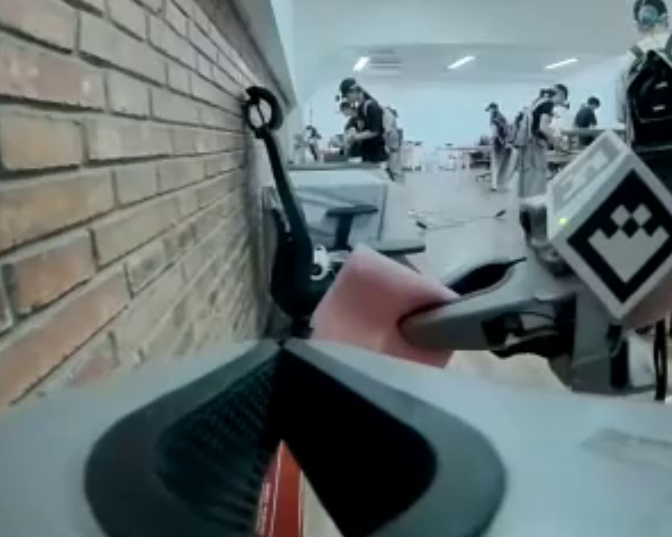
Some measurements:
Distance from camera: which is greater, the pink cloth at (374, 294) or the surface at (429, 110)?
The surface at (429, 110)
